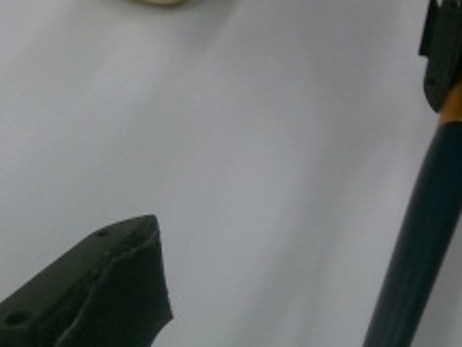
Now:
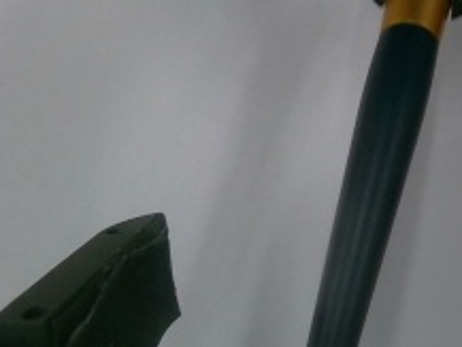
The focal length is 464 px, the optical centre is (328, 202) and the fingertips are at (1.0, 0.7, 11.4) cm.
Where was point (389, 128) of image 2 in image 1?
[441, 192]
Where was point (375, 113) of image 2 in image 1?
[430, 180]
